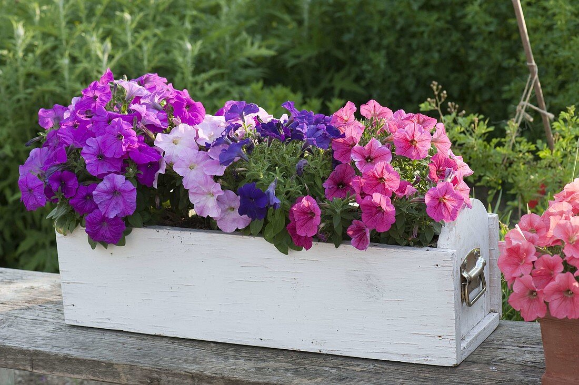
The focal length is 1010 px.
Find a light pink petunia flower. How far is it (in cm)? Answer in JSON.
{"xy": [527, 299], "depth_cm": 123.9}
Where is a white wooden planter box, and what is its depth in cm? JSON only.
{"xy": [289, 290], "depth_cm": 142.0}
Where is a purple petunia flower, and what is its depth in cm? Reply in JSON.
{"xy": [115, 196], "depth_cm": 142.1}
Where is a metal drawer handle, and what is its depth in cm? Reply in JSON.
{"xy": [472, 276], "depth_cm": 138.9}
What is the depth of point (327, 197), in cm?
137.6
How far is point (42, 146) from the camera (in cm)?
151.8
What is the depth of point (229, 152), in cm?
138.5
